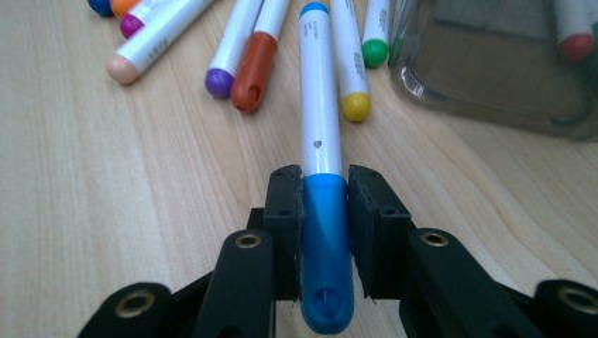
Of the spot at 57,26 and the spot at 41,196, which has the smaller depth?
the spot at 41,196
Along the viewing direction, how far away is the spot at 244,100, in cm?
about 15.2 centimetres
From the camera, how far is the spot at 143,209, in cm?
about 13.8 centimetres
Give an estimate of the distance between the spot at 41,196 and the spot at 413,310. I need it in cm.
about 16.1 centimetres
